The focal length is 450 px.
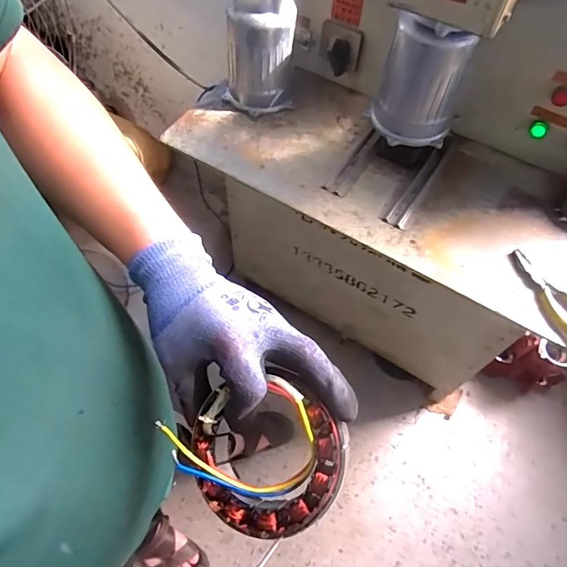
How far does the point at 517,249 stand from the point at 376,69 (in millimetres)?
473

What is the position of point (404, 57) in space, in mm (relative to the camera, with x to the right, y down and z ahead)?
(190, -357, 705)

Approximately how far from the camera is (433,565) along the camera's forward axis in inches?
48.04

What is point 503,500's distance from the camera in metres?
1.301

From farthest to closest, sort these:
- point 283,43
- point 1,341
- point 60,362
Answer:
point 283,43 > point 60,362 > point 1,341

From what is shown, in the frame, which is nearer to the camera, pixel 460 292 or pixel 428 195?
pixel 460 292

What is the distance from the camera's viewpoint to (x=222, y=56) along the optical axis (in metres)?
1.373

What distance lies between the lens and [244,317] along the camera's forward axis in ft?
1.059

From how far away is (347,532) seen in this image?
1.246 m

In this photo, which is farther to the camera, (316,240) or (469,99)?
(316,240)

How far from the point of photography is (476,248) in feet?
2.567

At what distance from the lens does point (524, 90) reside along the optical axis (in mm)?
787

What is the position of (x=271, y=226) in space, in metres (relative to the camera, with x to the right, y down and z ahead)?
(-0.033, -0.154, 1.197)

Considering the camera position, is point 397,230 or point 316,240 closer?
point 397,230

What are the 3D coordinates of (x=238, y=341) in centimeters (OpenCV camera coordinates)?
(-3.1, 4.1, 31.0)

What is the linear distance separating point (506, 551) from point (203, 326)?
1.337 m

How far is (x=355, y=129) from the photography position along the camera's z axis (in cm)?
91.8

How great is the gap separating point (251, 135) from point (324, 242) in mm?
338

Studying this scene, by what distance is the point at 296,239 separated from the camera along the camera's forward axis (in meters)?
1.185

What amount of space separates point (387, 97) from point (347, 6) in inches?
9.02

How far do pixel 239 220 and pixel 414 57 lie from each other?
0.673 metres

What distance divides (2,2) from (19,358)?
23.1 cm

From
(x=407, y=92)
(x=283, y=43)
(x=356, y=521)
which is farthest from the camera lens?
(x=356, y=521)
